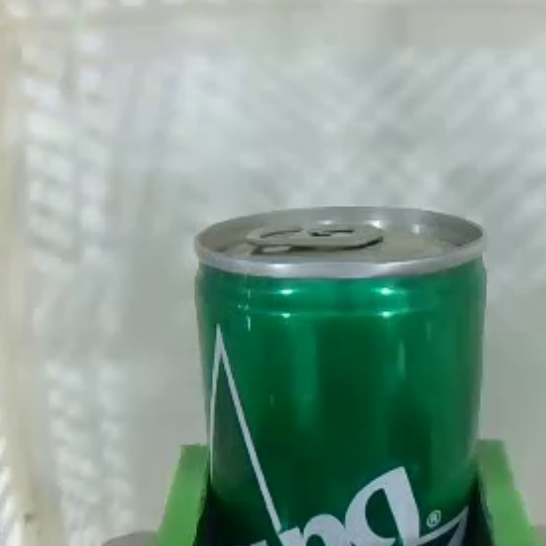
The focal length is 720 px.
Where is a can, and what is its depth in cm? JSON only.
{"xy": [338, 312], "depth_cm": 10.7}
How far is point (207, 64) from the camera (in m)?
0.208
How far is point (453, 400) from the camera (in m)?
0.115
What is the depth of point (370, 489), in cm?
11.2
